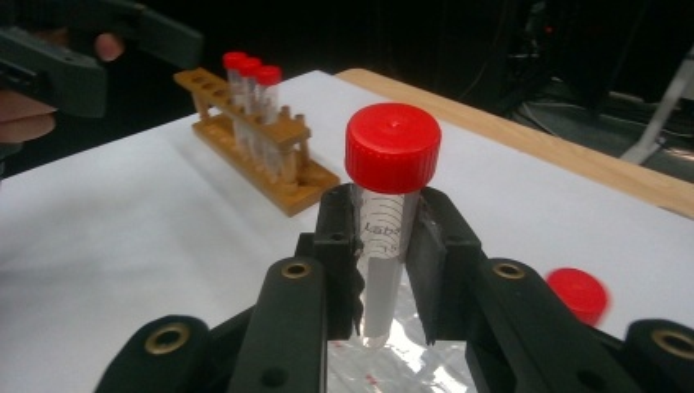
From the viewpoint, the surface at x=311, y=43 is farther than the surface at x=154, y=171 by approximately 1.01 m.
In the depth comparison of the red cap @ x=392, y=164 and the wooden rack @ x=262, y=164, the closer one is the red cap.
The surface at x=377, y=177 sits 0.07 m from the camera.
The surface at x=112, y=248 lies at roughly 0.33 m from the camera.
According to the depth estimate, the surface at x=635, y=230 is 0.31 m from the camera.
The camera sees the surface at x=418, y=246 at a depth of 0.09 m.
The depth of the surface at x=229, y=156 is 0.42 m.
